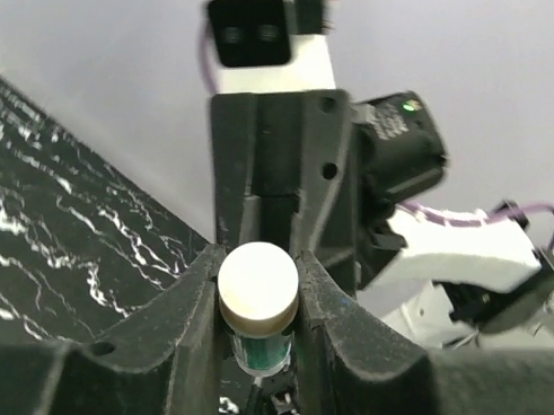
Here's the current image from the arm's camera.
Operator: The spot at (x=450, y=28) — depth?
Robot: 667 mm.
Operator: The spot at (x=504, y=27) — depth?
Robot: 655 mm.
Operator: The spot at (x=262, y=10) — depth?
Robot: 231 mm.
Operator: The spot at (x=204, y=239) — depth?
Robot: 891 mm.
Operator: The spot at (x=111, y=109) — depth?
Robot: 831 mm.
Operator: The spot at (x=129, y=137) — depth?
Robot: 850 mm.
